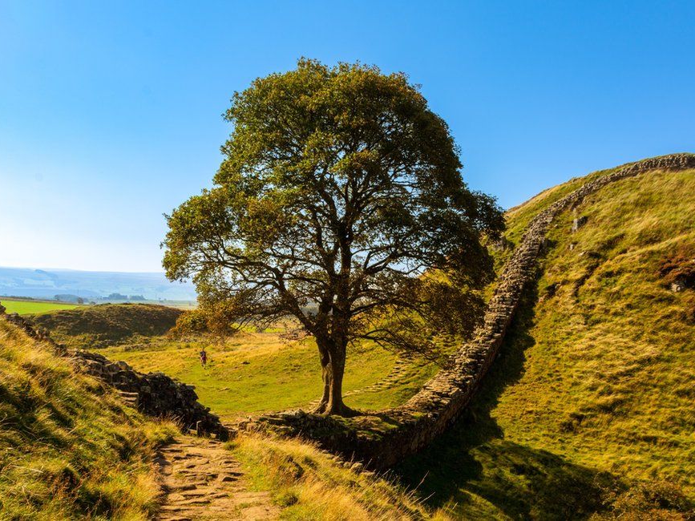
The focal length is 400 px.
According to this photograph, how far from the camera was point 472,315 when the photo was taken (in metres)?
18.6

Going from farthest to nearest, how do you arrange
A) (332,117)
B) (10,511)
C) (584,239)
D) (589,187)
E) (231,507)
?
(589,187) → (584,239) → (332,117) → (231,507) → (10,511)

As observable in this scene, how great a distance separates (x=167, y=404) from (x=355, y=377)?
18.5m

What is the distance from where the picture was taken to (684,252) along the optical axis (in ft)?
94.7

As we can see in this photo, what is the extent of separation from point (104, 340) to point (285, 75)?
69333 millimetres

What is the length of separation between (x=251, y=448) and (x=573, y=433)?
17240 mm

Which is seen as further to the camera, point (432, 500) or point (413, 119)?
point (413, 119)

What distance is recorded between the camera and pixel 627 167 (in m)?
52.7

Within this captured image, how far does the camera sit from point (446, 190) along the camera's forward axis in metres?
18.0

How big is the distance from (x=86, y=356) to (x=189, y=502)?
28.8 ft

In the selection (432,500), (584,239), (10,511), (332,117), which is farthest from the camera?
(584,239)

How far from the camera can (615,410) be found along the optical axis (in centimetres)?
2052

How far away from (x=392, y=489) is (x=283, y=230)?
398 inches

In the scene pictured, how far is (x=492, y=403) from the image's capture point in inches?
932

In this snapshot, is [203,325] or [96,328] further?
[96,328]

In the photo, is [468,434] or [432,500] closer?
[432,500]

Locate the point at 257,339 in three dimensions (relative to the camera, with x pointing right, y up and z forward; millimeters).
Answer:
(-14283, -12600, 63841)

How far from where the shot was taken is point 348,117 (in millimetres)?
17318

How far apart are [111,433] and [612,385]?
80.2 ft

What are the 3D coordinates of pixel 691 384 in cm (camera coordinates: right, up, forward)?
(1804, -649, 2021)

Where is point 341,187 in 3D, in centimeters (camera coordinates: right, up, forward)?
(-25, 352, 1899)

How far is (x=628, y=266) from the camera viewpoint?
1212 inches

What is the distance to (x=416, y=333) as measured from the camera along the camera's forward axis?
20.1m
